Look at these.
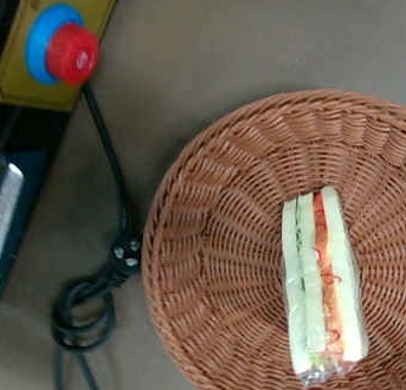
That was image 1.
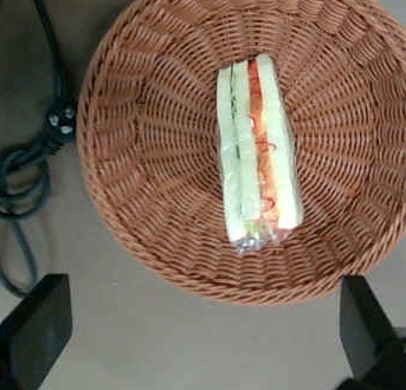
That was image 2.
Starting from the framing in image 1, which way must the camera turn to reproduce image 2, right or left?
Right
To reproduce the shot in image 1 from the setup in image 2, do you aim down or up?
Up
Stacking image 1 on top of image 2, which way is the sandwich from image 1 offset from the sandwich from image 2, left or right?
Right
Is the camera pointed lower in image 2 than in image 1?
Yes
